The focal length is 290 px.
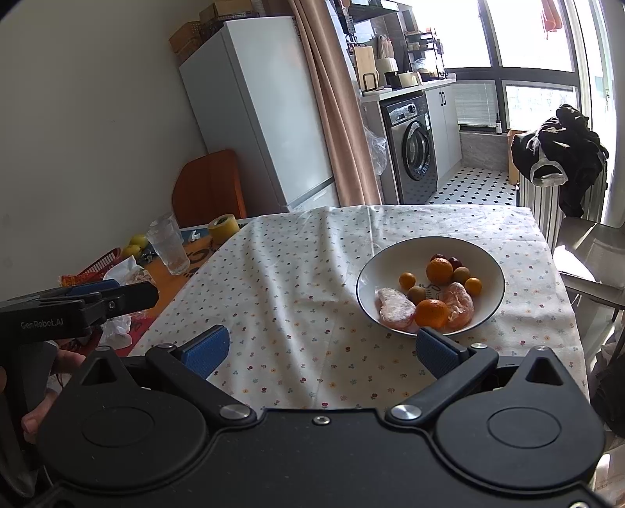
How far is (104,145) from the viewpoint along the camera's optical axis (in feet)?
3.359

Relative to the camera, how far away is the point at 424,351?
0.370 ft

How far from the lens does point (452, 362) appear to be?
0.090 meters

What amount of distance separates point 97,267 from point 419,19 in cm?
316.4

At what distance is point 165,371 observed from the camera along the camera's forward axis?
6.9cm

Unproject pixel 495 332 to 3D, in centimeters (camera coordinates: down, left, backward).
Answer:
(9.4, -21.9, -31.2)

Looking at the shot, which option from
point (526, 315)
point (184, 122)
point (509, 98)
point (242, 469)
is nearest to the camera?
point (242, 469)

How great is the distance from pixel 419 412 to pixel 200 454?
4.7 cm

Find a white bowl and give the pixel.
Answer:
(484, 250)

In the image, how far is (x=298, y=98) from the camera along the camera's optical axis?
116.3 cm

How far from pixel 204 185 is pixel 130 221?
0.427 m

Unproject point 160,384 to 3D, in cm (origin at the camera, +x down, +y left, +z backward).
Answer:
(3.8, 4.9, -7.2)

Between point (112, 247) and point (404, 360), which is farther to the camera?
point (112, 247)

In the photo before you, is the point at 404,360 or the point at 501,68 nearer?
the point at 404,360

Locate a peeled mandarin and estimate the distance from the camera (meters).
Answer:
[459, 299], 0.342 meters

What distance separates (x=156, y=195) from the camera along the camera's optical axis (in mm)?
1301

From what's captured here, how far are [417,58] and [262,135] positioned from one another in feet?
7.174

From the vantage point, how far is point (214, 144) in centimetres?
135.2

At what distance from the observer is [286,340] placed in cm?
39.5

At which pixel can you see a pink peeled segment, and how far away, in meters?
(395, 307), 0.358 meters
